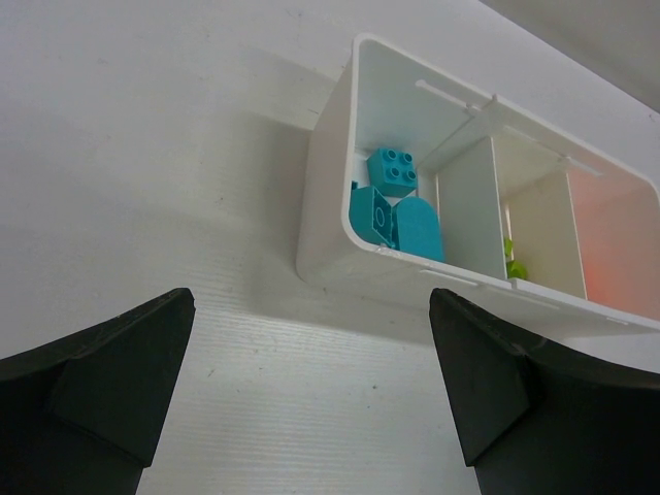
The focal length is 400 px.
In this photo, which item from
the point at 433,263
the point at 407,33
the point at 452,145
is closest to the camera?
the point at 433,263

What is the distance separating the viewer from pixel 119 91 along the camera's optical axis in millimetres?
257

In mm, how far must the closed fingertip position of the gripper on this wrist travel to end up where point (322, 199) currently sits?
97

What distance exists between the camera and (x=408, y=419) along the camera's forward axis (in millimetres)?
278

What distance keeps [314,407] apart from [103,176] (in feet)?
0.617

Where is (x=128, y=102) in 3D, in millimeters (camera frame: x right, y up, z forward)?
(-131, 97, 257)

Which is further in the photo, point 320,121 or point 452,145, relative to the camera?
point 452,145

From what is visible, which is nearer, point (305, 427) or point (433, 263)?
point (433, 263)

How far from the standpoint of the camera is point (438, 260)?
28.8 cm

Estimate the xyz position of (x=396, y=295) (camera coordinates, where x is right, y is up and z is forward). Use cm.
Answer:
(4.4, -2.9, 27.7)

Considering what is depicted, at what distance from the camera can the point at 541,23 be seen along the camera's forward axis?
56.1cm

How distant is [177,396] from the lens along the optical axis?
21.8 centimetres

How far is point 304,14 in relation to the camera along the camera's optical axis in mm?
357

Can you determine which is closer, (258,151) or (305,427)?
(305,427)

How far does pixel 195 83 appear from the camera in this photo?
28.4 cm

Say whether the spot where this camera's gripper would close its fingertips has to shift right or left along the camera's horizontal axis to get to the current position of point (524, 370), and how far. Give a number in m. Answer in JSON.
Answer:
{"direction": "right", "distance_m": 0.044}

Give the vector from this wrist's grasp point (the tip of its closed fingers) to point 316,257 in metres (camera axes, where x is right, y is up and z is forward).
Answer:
(-0.004, 0.014, 0.085)

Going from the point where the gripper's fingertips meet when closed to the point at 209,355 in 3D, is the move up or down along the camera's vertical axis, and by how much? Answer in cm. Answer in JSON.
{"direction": "down", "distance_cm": 4.3}

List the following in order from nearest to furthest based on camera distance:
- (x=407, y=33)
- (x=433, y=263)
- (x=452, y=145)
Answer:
(x=433, y=263)
(x=452, y=145)
(x=407, y=33)

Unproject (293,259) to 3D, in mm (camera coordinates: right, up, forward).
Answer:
(-27, -4, 276)

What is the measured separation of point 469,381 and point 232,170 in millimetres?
216

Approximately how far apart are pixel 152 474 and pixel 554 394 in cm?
20.4

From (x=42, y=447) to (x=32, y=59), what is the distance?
0.259 metres

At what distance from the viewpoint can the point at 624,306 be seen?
349 millimetres

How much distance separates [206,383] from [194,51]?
0.232m

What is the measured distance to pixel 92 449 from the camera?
0.280 feet

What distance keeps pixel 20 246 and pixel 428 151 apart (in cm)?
28.2
